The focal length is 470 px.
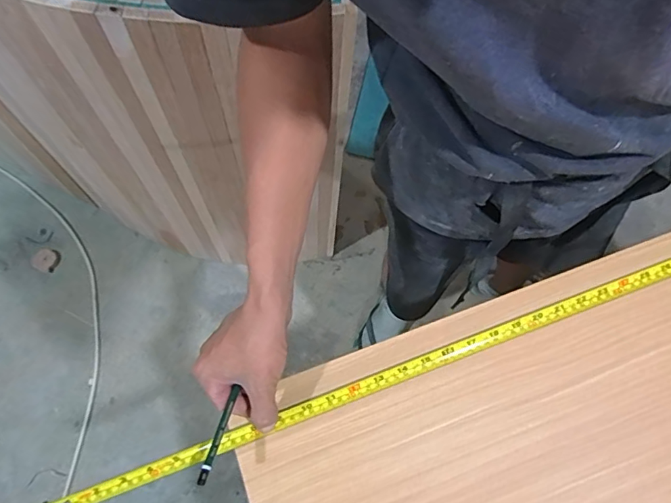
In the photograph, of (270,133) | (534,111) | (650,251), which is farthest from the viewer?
(650,251)

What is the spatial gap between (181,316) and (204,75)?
0.876m

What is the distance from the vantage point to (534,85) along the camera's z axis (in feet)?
0.997

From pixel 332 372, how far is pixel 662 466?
12.86 inches

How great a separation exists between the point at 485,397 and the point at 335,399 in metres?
0.148

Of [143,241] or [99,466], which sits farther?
[143,241]

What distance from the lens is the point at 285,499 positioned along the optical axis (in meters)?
0.434

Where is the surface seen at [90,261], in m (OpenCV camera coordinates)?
(-0.741, 0.032, 1.458)

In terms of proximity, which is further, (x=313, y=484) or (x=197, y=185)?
(x=197, y=185)

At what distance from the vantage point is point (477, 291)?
4.768 ft

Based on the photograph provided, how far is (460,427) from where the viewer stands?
1.468 ft

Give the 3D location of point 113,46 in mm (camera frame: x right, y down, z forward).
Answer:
(-290, -267, 633)

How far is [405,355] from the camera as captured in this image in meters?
0.473

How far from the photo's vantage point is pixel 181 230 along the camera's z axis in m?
1.244

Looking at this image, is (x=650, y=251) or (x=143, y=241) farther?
(x=143, y=241)

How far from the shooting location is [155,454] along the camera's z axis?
4.078 ft

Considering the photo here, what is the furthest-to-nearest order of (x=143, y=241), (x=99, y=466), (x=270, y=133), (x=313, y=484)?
1. (x=143, y=241)
2. (x=99, y=466)
3. (x=313, y=484)
4. (x=270, y=133)

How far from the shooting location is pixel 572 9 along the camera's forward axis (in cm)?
24.4

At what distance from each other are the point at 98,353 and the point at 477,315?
3.967 feet

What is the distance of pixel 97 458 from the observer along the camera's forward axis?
4.095 feet

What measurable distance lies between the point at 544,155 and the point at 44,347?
1418 mm

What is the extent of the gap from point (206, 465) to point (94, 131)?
0.717 meters

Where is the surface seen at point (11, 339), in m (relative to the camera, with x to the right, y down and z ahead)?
(-0.914, 0.250, 1.362)
